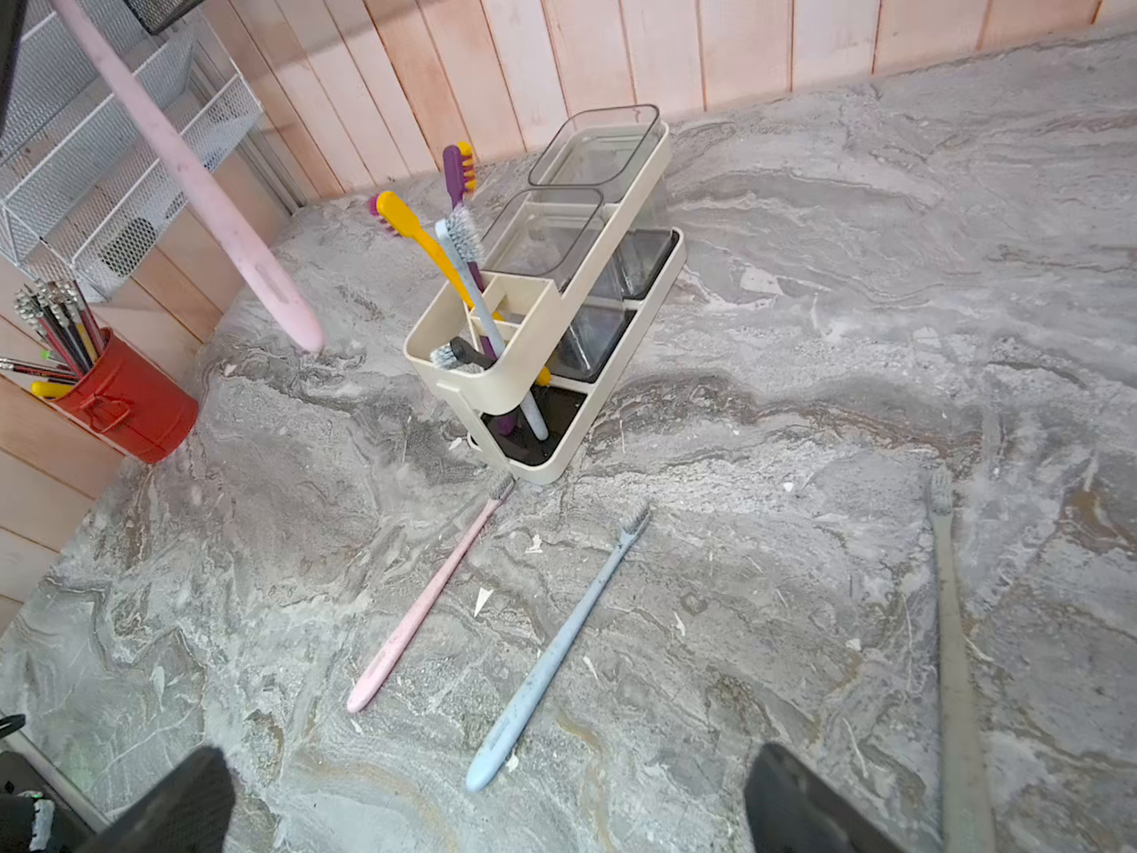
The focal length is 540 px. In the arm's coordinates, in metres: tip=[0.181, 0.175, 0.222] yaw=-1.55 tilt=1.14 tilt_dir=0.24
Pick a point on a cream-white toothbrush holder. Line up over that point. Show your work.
Cream-white toothbrush holder: pixel (553, 332)
Going straight down, the gripper lands at: (689, 851)
Offset right in the picture ≈ -0.016 m
Offset up in the picture ≈ 0.243 m
Picture right, in the arm's axes = (cos(yaw), sin(yaw)) = (cos(-1.55), sin(-1.55)) = (0.021, -1.000)
Picture up, in the arm's axes = (-sin(yaw), cos(yaw)) = (1.000, 0.021)
Move = offset right × picture right + offset up × picture up = -0.016 × (0.021, -1.000) + 0.243 × (1.000, 0.021) = (0.243, 0.021) m
Target = tip + move = (0.181, 0.175) + (0.243, 0.021) = (0.424, 0.196) m
Distance to move = √(0.243² + 0.021²) = 0.244 m
Lined up before the move (within 0.02 m)? 0.244 ≥ 0.02, so no
